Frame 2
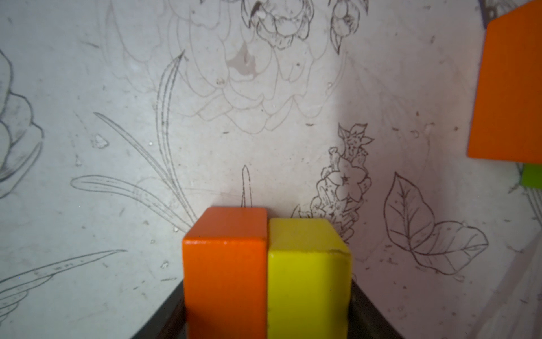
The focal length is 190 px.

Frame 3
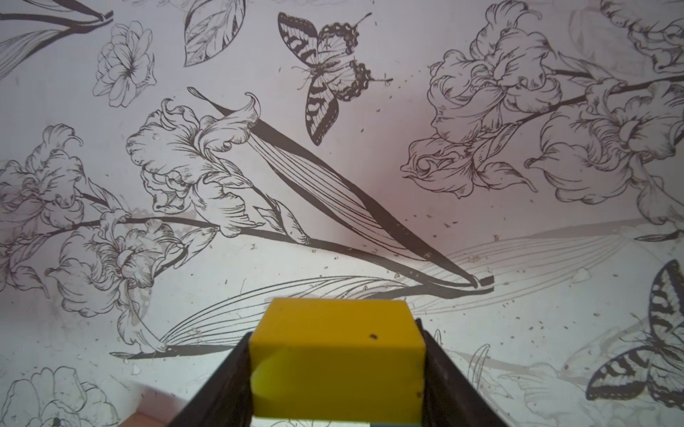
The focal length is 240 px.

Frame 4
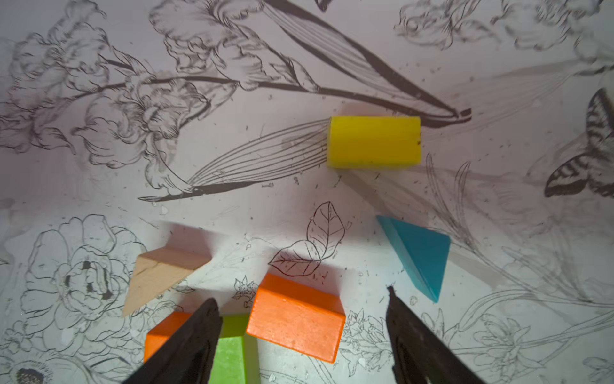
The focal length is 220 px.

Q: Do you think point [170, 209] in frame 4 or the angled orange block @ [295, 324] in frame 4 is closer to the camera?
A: the angled orange block @ [295, 324] in frame 4
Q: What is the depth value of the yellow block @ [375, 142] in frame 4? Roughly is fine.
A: roughly 145 mm
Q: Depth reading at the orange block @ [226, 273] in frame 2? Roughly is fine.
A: roughly 68 mm
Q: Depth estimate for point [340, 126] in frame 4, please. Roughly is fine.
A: roughly 147 mm
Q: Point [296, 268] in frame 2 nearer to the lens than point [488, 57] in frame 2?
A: yep
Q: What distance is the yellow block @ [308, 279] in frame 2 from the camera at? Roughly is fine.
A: roughly 69 mm
